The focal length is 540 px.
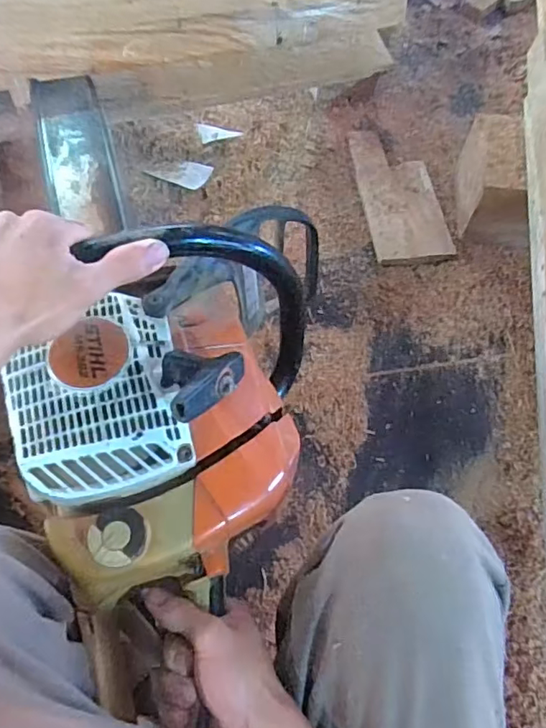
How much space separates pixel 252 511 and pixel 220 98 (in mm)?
745

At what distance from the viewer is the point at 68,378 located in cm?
41.4

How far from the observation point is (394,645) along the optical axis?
356mm

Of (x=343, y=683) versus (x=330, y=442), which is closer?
(x=343, y=683)

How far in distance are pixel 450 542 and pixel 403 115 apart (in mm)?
1112

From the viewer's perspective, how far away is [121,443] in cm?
39.8

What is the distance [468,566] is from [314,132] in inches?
40.99

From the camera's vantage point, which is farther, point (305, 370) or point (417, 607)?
point (305, 370)

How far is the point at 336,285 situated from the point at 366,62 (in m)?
0.39

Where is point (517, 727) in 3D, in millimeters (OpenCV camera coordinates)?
(322, 480, 715)

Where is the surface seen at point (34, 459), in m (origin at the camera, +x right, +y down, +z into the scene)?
(-0.174, 0.070, 0.394)

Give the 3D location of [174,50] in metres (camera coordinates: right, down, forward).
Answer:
(-0.149, -0.476, 0.823)

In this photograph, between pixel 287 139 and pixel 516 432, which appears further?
pixel 287 139

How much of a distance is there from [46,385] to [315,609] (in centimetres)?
26.0

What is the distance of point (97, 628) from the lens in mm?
419

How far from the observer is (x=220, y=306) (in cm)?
50.5

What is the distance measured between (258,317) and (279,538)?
1.206ft

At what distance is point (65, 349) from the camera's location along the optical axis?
424 mm

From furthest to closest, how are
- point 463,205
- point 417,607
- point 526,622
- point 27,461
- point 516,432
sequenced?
1. point 463,205
2. point 516,432
3. point 526,622
4. point 27,461
5. point 417,607

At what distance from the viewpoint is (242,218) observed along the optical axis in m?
0.52

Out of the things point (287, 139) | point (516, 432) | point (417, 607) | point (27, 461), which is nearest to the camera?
point (417, 607)

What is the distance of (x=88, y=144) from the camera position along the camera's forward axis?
2.510 ft

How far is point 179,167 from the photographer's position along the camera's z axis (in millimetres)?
1101
